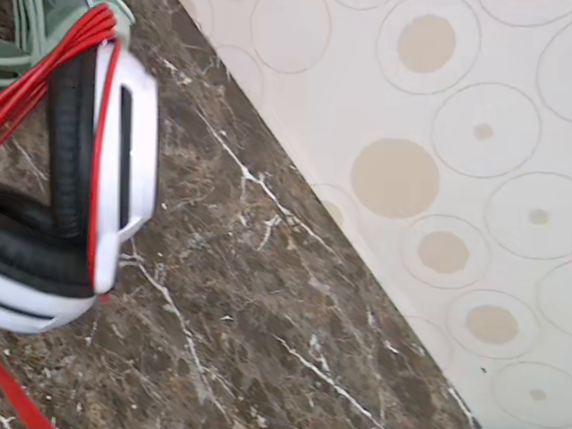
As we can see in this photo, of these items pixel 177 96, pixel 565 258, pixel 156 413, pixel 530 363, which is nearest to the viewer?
pixel 156 413

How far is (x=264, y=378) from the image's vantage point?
1.937 feet

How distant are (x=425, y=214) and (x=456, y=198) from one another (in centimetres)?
4.1

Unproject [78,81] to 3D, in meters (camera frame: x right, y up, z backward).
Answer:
(-0.100, 0.061, -0.242)

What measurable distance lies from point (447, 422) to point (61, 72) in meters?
0.730

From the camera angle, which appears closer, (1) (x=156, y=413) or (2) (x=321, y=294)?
(1) (x=156, y=413)

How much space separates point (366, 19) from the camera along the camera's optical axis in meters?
0.669

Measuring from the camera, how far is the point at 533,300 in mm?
749

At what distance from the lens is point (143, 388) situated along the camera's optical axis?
0.473 m

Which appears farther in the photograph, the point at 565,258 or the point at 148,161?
the point at 565,258

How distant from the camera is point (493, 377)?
2.695 feet

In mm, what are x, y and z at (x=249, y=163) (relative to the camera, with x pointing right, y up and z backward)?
(-54, 62, -707)

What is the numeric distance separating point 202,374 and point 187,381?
2.2 cm

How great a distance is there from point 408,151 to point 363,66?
0.369ft

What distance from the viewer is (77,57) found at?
24.4cm

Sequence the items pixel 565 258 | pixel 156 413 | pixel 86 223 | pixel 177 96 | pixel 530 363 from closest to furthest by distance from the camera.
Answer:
pixel 86 223, pixel 156 413, pixel 177 96, pixel 565 258, pixel 530 363

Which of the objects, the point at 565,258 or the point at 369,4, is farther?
the point at 565,258

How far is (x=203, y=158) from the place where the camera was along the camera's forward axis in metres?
0.648

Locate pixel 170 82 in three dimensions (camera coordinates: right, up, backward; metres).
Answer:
(-0.147, 0.154, -0.657)

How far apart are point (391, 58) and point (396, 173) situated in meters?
0.135

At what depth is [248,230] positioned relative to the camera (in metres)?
0.660

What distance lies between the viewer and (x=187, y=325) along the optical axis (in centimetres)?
53.8

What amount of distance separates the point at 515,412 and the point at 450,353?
4.32 inches
